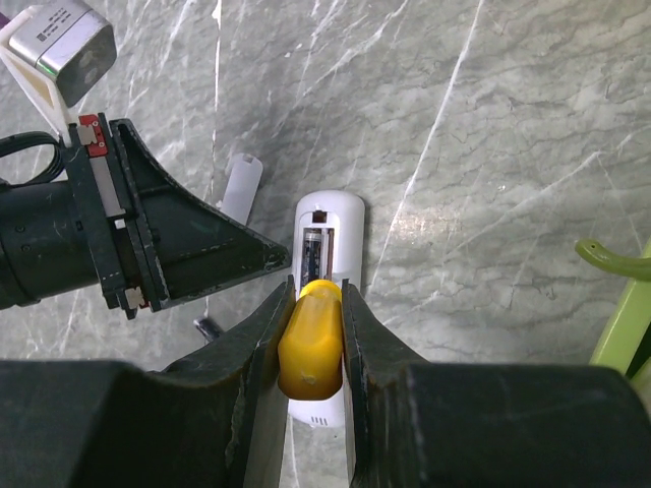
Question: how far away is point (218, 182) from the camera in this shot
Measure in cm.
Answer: It's about 31.2 centimeters away.

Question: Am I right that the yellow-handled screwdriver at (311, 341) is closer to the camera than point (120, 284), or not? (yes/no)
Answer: Yes.

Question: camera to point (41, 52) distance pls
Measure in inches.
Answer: Somewhere near 7.1 inches.

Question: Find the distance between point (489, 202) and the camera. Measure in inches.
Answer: The depth is 8.5 inches.

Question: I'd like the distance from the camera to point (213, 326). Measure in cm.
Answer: Close to 30.0 centimeters.

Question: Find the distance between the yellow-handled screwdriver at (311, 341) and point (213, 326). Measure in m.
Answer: Estimated: 0.230 meters.

